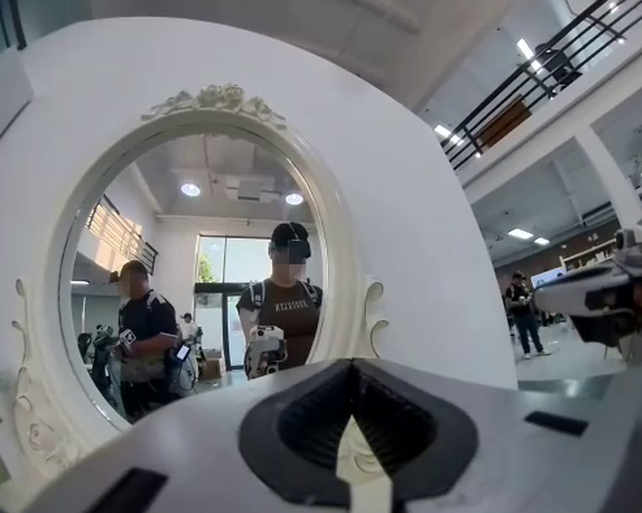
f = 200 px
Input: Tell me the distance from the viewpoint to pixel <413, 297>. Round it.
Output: 40 cm.
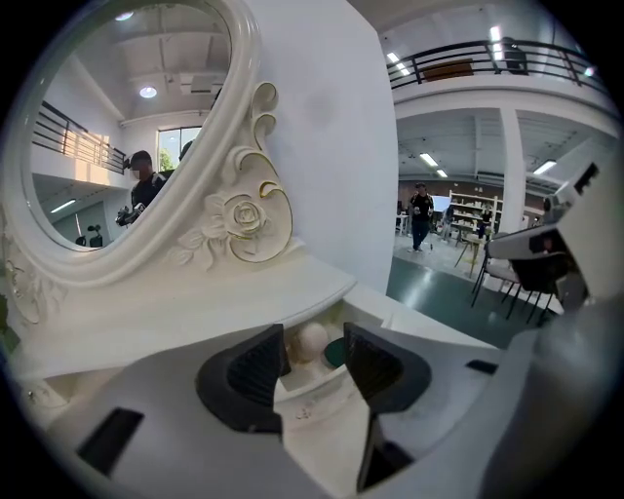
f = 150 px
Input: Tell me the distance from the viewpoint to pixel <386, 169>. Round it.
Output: 51 cm.
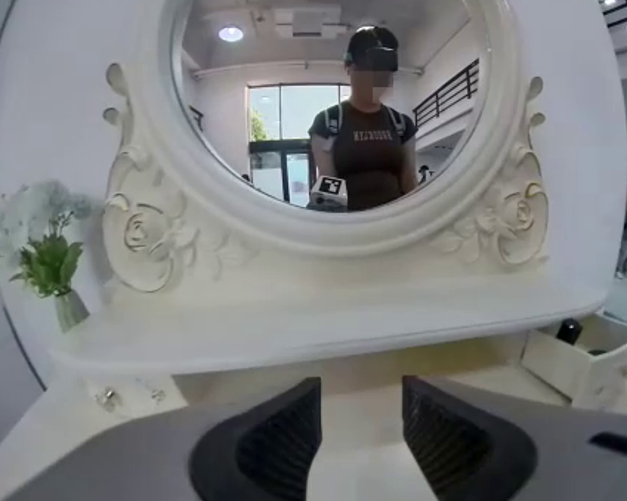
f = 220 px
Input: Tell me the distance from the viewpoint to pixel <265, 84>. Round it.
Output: 403 cm.
